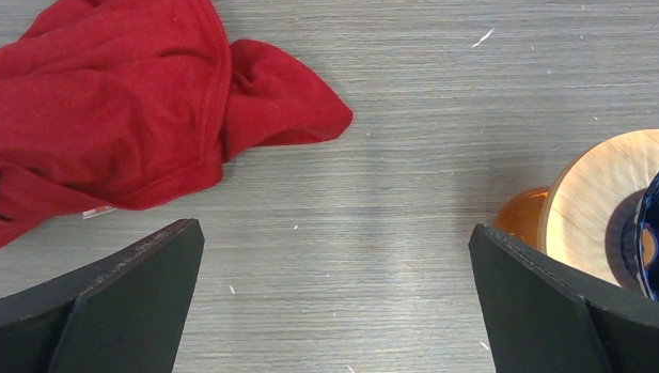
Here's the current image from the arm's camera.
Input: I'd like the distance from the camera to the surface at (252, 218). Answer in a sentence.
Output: In camera coordinates, the surface at (252, 218) has a depth of 36.9 cm.
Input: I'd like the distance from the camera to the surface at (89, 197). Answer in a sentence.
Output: In camera coordinates, the surface at (89, 197) has a depth of 33.4 cm.
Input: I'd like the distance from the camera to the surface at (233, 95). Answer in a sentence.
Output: In camera coordinates, the surface at (233, 95) has a depth of 33.7 cm.
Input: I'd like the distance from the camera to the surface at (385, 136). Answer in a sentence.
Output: In camera coordinates, the surface at (385, 136) has a depth of 37.4 cm.
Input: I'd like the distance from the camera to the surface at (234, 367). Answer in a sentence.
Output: In camera coordinates, the surface at (234, 367) has a depth of 35.8 cm.
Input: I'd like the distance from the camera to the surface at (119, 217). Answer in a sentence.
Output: In camera coordinates, the surface at (119, 217) has a depth of 37.2 cm.
